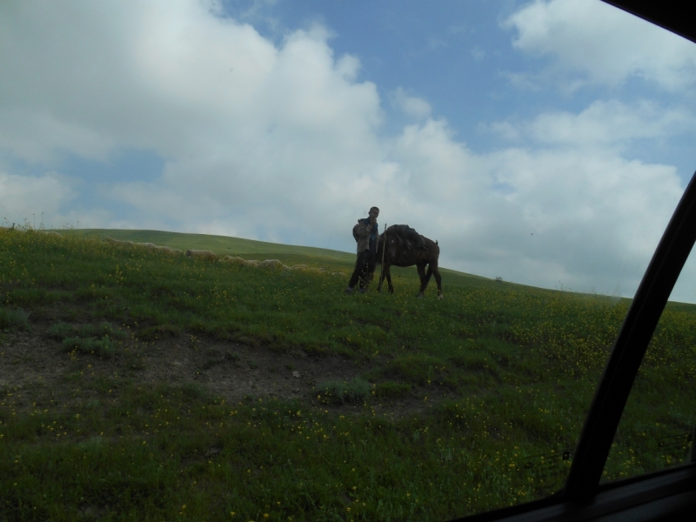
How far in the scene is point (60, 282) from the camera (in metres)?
6.09

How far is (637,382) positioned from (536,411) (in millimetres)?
1742

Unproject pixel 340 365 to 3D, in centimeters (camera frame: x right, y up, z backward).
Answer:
(-10, -146, -682)

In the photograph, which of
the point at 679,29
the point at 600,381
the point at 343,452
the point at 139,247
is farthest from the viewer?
the point at 139,247

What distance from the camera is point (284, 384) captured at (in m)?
5.78

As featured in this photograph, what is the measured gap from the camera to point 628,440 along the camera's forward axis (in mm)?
3451

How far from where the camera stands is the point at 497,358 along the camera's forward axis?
7.02m

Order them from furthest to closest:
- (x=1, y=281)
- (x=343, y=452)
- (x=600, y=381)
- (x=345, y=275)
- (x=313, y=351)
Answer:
(x=345, y=275) → (x=313, y=351) → (x=1, y=281) → (x=343, y=452) → (x=600, y=381)

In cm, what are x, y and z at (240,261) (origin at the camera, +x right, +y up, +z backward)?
(-314, -1, -1434)

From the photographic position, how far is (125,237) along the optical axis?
32.3 feet

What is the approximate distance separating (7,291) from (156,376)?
172 centimetres

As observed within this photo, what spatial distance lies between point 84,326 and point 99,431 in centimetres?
197

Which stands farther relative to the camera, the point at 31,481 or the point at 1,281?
the point at 1,281

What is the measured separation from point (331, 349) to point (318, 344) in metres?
0.20

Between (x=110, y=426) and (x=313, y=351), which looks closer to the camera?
(x=110, y=426)

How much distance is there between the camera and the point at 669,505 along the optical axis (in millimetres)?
2852

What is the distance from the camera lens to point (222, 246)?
533 inches

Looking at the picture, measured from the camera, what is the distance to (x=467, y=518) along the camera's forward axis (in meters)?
2.40

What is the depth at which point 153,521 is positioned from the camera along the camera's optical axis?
2730mm

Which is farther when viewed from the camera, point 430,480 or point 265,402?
point 265,402

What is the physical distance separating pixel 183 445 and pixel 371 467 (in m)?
1.46

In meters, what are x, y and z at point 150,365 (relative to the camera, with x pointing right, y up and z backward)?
(-2.02, -1.07, -5.00)

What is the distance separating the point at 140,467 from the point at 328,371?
3.52 meters
